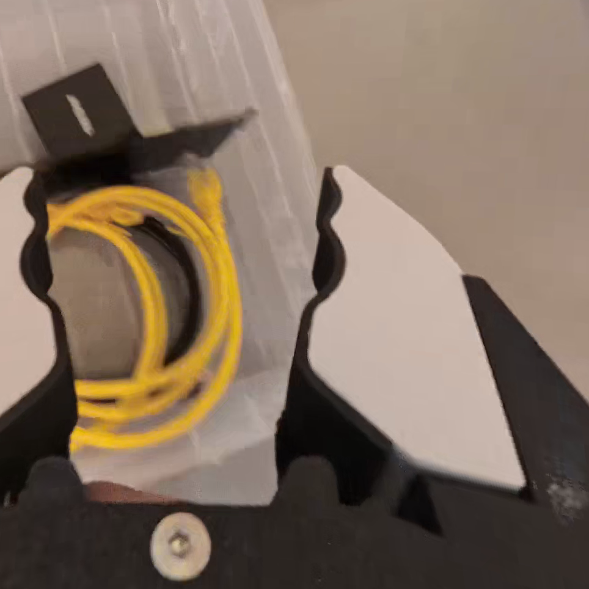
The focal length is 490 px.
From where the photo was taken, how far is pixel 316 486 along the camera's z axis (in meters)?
0.064

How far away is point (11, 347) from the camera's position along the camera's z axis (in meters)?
0.069

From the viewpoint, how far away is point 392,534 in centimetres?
5.8

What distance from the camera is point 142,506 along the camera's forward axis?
55 millimetres

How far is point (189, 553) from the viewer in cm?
5.5

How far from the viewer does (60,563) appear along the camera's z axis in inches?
1.94

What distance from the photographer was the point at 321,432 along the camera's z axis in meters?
0.078

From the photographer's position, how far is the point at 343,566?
0.181ft

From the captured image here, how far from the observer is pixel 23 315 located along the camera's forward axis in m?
0.074
